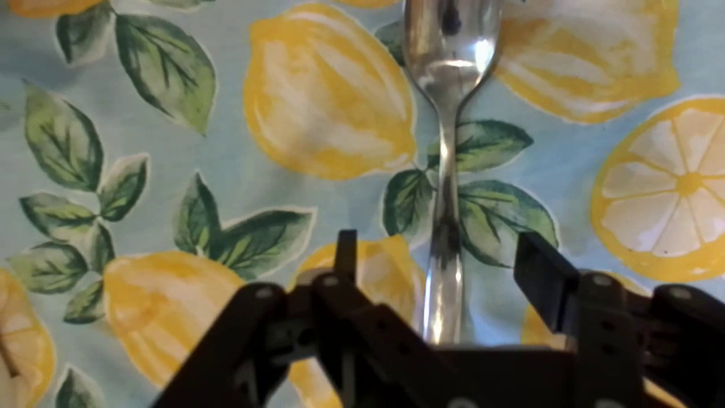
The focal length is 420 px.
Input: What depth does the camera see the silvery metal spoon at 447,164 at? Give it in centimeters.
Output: 17.5
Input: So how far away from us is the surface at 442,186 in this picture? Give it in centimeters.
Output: 17.6
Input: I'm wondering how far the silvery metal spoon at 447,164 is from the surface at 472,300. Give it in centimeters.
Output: 6.0
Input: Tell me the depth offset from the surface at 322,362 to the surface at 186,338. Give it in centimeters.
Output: 7.1
